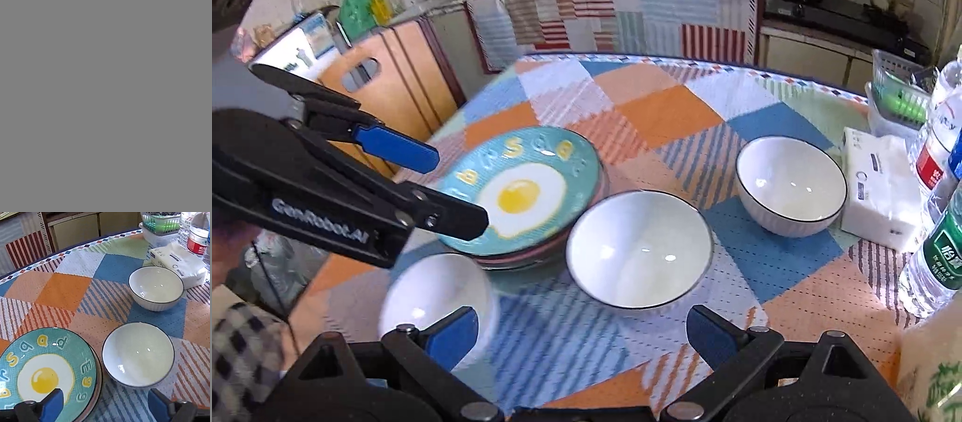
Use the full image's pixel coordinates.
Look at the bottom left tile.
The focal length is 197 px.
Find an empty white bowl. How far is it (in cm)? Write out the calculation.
Pixel: (138, 357)
Edges: (101, 355), (174, 355)
Size in the image = 174 - 101 = 73 px
Actual size ~ 12.0 cm
Distance from the camera = focal length * actual size / size in the image = 197 * 12.0 / 73 = 32.4 cm
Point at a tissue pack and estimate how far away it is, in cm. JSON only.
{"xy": [180, 262], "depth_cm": 42.8}
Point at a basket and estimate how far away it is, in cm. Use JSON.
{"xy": [159, 221], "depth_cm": 45.9}
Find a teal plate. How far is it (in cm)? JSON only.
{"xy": [45, 376], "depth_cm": 34.4}
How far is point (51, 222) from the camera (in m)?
1.06
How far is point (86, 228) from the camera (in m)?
1.21
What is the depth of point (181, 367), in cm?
35.1
